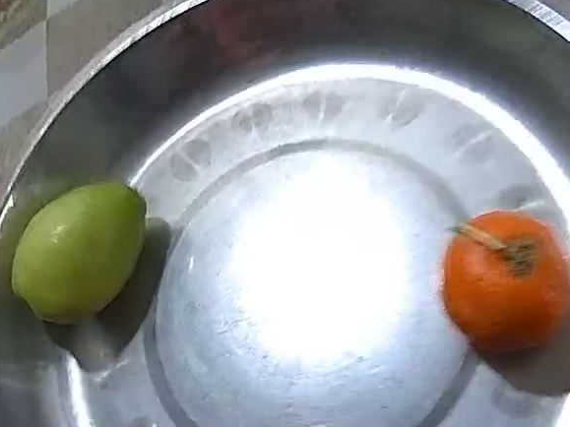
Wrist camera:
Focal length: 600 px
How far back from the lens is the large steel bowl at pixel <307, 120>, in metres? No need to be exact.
Maybe 0.21 m.

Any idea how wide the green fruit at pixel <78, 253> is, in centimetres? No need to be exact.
The green fruit at pixel <78, 253>: about 5 cm.

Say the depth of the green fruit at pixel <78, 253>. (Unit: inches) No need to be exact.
Around 7 in.

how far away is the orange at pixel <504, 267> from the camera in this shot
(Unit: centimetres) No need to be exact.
The depth is 14 cm.

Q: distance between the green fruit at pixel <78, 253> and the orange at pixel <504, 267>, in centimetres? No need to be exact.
roughly 13 cm

